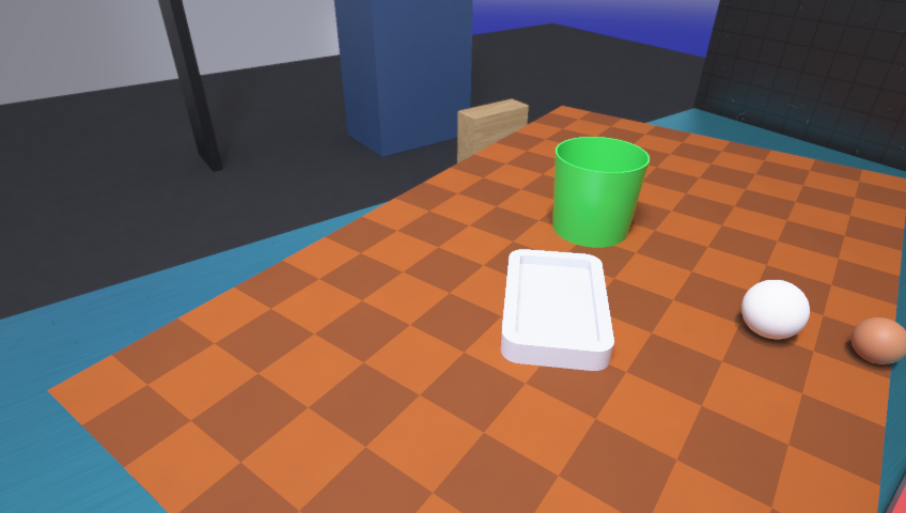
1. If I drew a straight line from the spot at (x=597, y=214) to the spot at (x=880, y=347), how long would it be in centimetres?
20.6 centimetres
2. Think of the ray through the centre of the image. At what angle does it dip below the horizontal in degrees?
33°
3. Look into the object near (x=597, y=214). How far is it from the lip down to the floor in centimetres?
7.0 centimetres
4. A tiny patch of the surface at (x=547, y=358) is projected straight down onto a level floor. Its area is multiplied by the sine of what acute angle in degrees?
0°
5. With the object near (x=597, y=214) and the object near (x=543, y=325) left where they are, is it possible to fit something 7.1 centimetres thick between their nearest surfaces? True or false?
False
